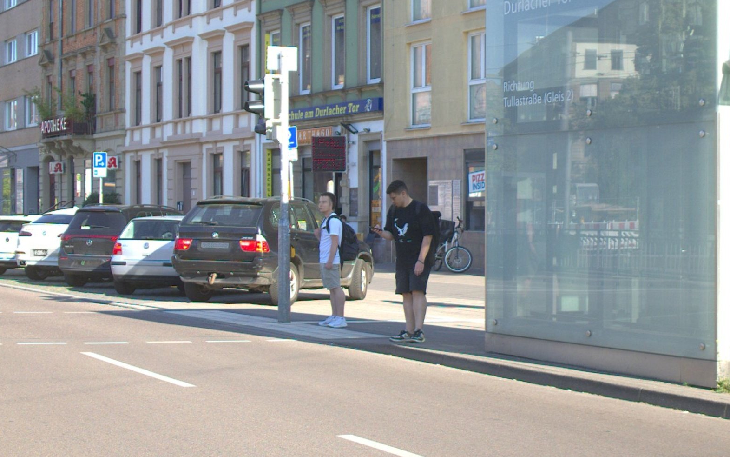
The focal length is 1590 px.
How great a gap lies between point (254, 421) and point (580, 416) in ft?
8.02

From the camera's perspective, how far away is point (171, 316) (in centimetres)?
2210

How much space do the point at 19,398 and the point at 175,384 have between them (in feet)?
5.23

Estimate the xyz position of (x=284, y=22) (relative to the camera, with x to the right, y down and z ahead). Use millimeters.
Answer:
(-2552, -6479, 50327)

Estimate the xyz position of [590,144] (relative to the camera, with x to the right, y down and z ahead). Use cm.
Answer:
(200, -74, 1414)

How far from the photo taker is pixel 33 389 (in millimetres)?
12853

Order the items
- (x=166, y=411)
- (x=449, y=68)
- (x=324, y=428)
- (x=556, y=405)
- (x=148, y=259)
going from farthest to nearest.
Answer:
(x=449, y=68)
(x=148, y=259)
(x=556, y=405)
(x=166, y=411)
(x=324, y=428)

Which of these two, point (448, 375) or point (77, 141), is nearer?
point (448, 375)

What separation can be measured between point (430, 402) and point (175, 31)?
160 ft

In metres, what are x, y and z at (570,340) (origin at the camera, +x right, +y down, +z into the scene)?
(1.86, 1.01, 14.41)

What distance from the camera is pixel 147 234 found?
1127 inches

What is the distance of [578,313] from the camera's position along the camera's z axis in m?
14.4

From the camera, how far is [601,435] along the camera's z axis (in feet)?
35.3

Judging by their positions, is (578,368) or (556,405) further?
(578,368)

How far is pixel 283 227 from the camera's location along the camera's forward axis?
25290mm

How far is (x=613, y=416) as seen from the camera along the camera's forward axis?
11.8 m

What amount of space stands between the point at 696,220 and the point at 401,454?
4.19 meters

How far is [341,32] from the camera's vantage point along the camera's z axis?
46580mm

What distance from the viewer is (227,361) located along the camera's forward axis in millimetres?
15247

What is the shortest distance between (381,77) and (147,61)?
21.0 meters

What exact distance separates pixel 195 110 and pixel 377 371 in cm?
4430

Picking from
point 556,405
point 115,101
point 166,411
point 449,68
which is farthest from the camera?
point 115,101
